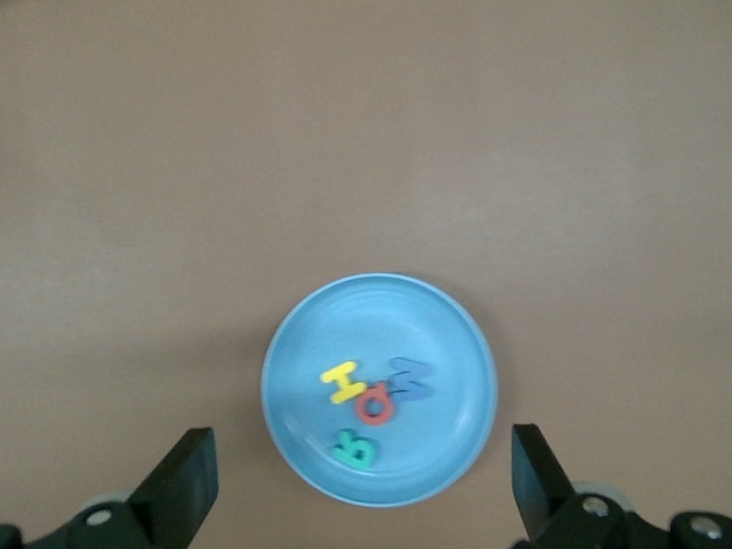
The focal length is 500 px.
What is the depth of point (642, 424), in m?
0.436
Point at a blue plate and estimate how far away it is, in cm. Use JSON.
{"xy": [379, 376], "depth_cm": 44.3}
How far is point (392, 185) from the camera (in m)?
0.456
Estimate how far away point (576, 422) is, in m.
0.439
